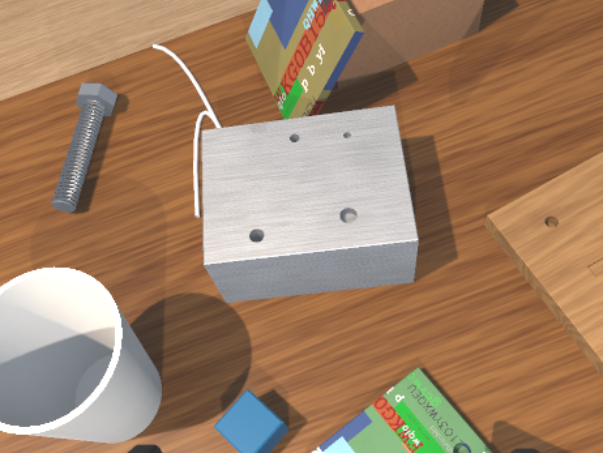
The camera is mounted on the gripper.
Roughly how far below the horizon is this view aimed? 63°
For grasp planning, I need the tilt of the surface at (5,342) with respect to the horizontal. 83°
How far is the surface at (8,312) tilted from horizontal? 83°
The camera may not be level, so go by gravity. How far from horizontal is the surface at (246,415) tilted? 0°
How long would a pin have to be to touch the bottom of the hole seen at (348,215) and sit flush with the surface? 0.6 cm
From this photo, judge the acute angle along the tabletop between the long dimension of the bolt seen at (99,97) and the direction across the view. 83°
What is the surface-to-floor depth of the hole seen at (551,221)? 0.8 cm
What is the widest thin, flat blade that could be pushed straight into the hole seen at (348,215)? 0.9 cm
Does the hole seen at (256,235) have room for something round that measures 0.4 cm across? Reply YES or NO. YES
